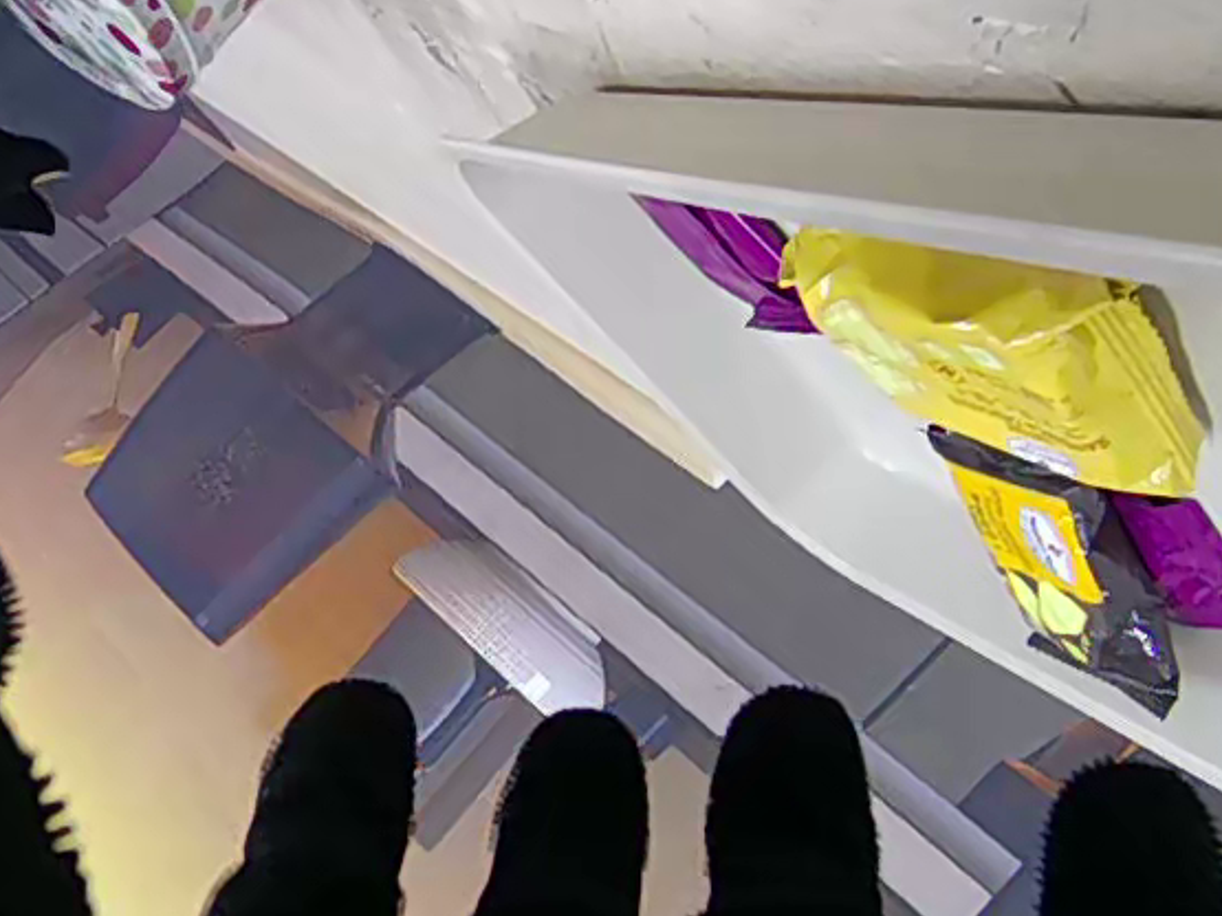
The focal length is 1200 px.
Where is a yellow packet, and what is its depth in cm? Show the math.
Location: (1016, 346)
Edges: (815, 325), (1188, 400)
Size in pixels = √((1188 − 815)² + (400 − 325)²) = 380 px
Real size ≈ 7.2 cm
Distance from the camera = focal length × real size ÷ size in pixels = 1200 × 7.2 ÷ 380 = 22.7 cm
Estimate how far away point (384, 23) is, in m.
0.433
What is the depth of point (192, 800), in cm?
64.6
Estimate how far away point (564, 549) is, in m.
0.615
